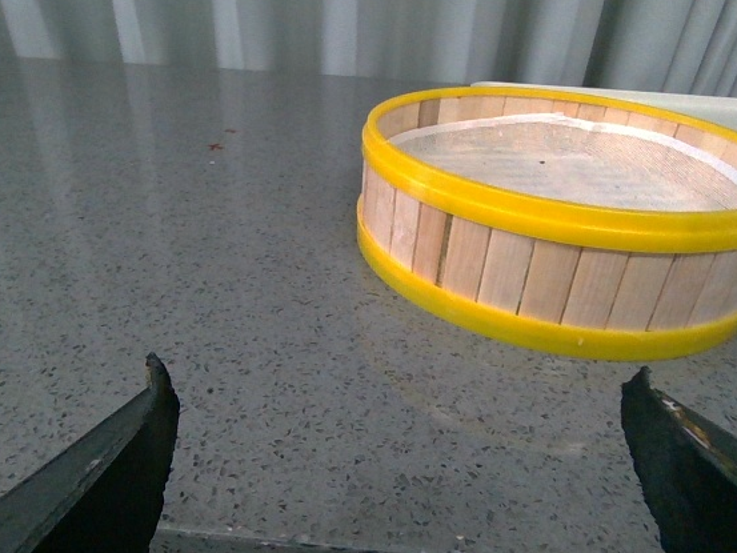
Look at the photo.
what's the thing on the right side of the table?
It's a round, shallow wooden-slatted container with yellow bands around it.

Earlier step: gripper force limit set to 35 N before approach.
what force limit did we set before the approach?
The gripper force limit was set to 35 N.

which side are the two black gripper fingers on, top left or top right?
Neither, the dark fingers are at the bottom left and bottom right corners of the photo.

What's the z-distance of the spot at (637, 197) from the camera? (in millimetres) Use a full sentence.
The distance from the camera to the spot at (637, 197) is 319 millimeters.

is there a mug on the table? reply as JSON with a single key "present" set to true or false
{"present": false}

